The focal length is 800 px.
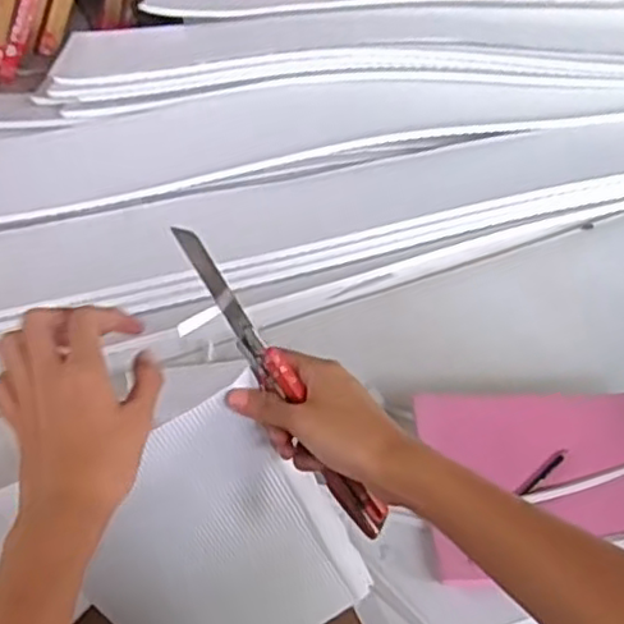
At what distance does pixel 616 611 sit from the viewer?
0.324 metres

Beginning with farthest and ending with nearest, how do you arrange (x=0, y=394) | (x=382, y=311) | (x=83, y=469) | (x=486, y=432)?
1. (x=382, y=311)
2. (x=486, y=432)
3. (x=0, y=394)
4. (x=83, y=469)

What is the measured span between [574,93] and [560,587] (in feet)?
3.820

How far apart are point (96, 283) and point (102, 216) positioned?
10.0 cm

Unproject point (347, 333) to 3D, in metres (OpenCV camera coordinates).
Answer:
(0.046, 0.032, 1.092)

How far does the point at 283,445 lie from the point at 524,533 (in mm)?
162

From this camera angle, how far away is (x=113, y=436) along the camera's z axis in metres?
0.394

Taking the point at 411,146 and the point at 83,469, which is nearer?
the point at 83,469

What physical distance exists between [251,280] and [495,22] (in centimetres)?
60.1

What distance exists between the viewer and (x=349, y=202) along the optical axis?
4.216ft

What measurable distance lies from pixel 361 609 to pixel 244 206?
0.688 m

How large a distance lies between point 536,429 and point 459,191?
0.555 metres

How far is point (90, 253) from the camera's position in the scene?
3.771ft

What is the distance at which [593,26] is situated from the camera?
4.336ft

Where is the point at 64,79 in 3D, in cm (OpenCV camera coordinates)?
(-40.9, -37.8, 132.8)

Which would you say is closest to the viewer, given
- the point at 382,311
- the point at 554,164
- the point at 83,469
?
the point at 83,469

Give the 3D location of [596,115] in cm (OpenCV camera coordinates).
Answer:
(46.3, -31.6, 136.6)

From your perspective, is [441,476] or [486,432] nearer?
[441,476]

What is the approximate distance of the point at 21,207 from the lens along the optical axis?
1.184 m

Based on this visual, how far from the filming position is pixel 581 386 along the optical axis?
3.300 ft

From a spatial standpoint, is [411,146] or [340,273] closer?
[340,273]

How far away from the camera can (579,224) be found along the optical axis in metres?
1.150

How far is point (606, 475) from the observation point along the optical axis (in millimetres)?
794
